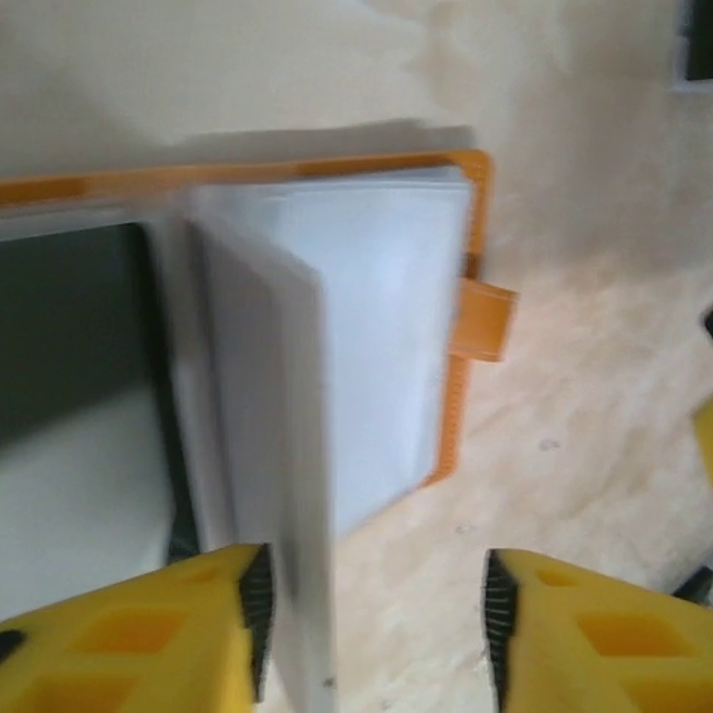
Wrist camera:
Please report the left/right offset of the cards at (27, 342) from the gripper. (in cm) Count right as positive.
-5.8

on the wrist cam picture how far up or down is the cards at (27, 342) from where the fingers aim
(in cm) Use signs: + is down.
-3.3

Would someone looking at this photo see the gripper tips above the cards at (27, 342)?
no

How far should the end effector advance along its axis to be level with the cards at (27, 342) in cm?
1.7

